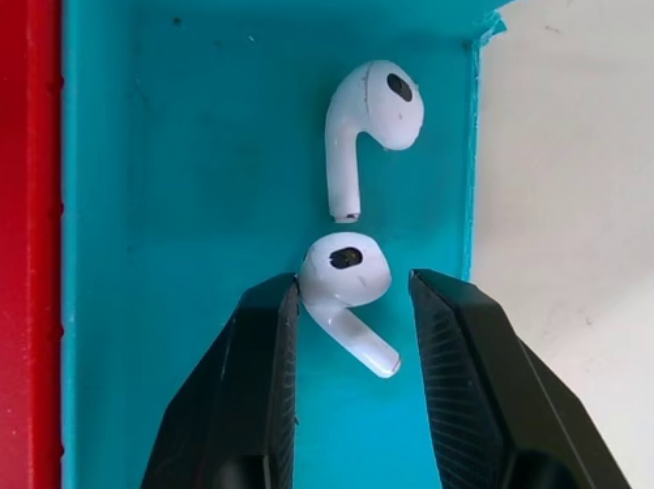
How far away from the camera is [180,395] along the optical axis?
6.7 centimetres

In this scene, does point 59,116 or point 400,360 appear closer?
point 59,116

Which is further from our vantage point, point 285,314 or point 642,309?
point 642,309

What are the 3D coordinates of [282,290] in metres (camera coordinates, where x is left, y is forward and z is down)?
(0.007, 0.086, 0.008)

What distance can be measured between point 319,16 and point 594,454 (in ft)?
0.317

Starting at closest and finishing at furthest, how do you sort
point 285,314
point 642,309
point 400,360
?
point 285,314, point 400,360, point 642,309

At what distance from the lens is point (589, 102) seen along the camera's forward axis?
14.3 centimetres

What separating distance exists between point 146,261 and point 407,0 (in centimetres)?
7.7

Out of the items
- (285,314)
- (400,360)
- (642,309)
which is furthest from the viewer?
(642,309)

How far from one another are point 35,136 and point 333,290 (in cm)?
5.7

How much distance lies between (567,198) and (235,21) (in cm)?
9.9

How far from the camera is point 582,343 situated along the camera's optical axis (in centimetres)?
14.8

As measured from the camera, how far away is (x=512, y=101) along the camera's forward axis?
135 millimetres

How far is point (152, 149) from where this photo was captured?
4.39 inches

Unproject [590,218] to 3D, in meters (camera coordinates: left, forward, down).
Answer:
(-0.075, 0.146, -0.007)

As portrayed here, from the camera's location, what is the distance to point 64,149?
0.077m

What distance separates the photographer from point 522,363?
6.8 cm

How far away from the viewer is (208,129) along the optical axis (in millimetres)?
114

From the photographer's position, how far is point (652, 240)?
151mm

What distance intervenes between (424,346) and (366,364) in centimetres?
2.1

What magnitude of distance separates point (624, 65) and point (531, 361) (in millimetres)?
116

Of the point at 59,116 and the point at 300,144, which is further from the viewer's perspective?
the point at 300,144

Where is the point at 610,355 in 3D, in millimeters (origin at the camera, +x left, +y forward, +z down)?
(-84, 151, 33)
